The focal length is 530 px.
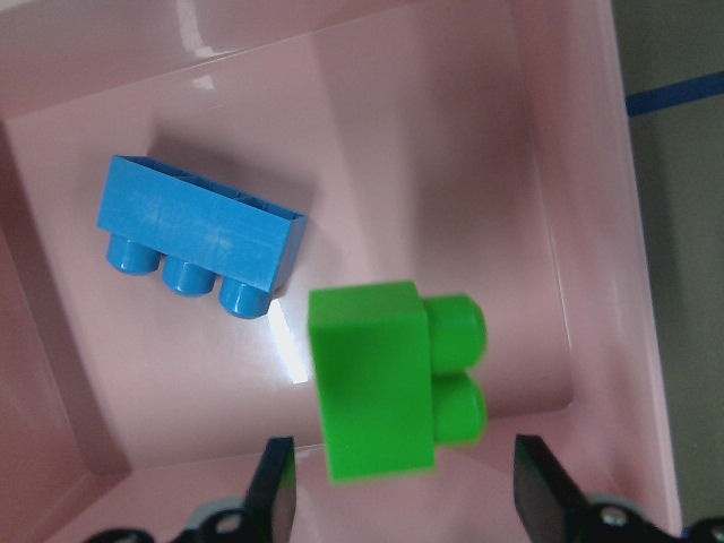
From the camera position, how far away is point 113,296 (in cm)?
30.6

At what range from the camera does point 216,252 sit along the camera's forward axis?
25.7 centimetres

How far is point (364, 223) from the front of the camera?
0.919 feet

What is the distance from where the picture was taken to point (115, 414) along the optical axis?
0.32 meters

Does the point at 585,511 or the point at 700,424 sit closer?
the point at 585,511

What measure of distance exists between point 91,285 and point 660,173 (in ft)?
1.03

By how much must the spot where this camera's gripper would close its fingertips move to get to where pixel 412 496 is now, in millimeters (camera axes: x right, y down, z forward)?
(11, 48, 88)

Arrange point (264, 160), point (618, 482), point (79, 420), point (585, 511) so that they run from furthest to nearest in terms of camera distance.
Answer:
point (79, 420)
point (264, 160)
point (618, 482)
point (585, 511)

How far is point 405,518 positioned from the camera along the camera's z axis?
0.23 m

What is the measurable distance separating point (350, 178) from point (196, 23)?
0.329ft

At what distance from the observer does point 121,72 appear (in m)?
0.26

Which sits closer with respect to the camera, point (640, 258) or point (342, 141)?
point (640, 258)

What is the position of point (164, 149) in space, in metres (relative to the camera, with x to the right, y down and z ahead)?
(-0.108, -0.066, 0.284)

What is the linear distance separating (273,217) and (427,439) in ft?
0.42

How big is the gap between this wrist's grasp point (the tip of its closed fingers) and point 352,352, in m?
0.04

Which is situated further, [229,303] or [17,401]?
[17,401]

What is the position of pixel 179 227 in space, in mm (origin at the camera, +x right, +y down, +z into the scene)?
(-90, -21, 257)

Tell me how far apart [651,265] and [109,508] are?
0.32 meters

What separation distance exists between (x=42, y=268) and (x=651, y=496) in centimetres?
32.8

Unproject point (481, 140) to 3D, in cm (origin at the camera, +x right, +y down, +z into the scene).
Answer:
(5.9, -6.6, 26.4)

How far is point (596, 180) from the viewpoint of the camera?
0.19 metres

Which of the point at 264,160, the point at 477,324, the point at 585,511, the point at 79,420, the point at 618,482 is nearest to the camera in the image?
the point at 585,511

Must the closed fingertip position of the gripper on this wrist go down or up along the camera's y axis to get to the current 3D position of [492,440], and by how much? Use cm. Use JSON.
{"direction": "down", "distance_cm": 3.1}

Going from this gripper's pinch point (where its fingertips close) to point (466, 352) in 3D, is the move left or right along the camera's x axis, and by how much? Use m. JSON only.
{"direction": "right", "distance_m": 0.021}

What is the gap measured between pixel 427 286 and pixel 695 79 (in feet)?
0.53

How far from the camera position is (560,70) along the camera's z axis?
0.20 m

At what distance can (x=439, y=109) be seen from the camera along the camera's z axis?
26.4 cm
